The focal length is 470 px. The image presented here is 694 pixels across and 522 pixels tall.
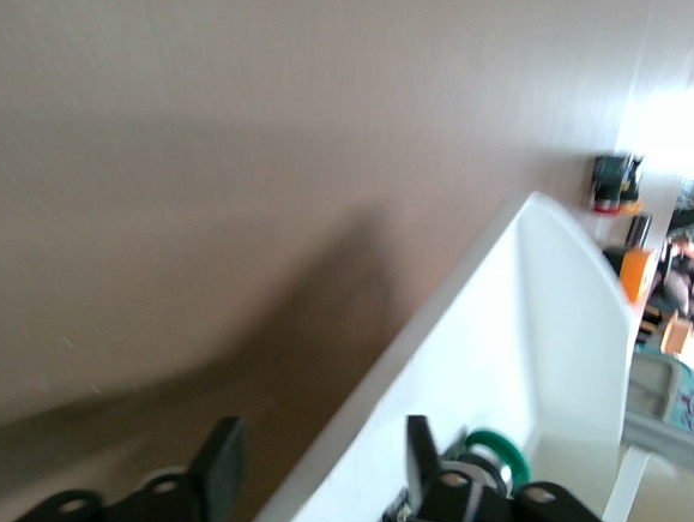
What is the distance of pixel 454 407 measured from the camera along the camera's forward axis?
24.5 cm

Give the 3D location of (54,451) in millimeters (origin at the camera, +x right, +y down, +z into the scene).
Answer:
(-105, 68, 166)

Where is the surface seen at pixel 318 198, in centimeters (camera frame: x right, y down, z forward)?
(-1.4, -3.1, 23.1)

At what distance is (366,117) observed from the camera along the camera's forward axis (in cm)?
24.1

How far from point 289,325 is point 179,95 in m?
0.122

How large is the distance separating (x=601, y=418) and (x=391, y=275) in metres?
0.185

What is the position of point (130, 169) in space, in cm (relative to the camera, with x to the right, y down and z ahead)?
(-7.4, -3.1, 16.0)

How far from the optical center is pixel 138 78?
0.505 feet

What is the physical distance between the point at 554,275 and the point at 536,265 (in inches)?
0.52

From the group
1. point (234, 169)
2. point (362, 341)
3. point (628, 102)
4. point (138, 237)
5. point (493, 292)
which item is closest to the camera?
point (138, 237)

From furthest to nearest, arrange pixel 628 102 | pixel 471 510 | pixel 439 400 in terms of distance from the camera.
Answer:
pixel 628 102 > pixel 439 400 > pixel 471 510

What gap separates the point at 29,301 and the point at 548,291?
0.260 m

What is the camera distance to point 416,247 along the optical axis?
31.2 centimetres

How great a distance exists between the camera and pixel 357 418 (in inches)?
6.68

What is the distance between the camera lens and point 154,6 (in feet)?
0.497

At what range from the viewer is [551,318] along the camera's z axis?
0.295 metres

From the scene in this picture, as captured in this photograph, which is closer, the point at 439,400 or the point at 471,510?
the point at 471,510

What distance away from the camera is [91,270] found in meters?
0.159

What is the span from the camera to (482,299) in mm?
234

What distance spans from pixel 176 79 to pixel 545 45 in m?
0.329

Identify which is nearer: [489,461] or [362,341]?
[489,461]

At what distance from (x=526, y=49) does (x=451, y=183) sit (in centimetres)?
13.0

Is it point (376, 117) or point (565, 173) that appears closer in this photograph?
point (376, 117)
